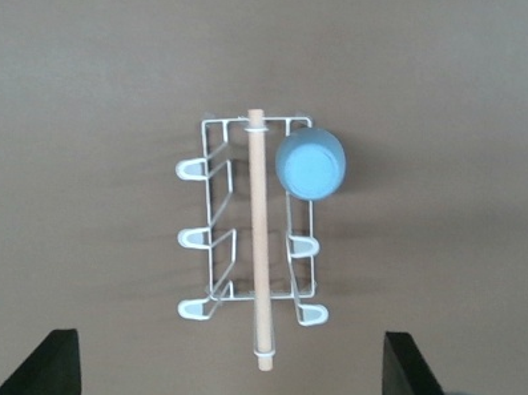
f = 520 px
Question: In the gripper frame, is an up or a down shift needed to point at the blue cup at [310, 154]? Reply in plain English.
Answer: In the gripper frame, the vertical direction toward the blue cup at [310, 154] is up.

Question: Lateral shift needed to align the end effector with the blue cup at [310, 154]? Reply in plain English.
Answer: Taken left-right from the claw, the blue cup at [310, 154] is located 5.4 centimeters right.

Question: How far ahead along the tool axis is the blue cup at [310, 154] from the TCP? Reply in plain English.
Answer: Counting only the direction the gripper points, the blue cup at [310, 154] is ahead of the jaw tips by 33.2 centimeters.

